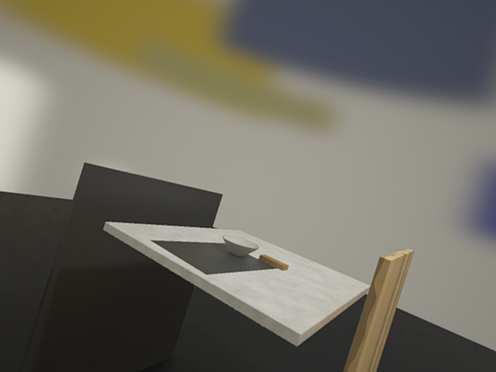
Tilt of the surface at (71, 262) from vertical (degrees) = 0
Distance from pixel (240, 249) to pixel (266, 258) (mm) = 126
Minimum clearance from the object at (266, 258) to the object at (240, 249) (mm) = 29
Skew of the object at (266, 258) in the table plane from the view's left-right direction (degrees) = 34
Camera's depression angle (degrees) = 0
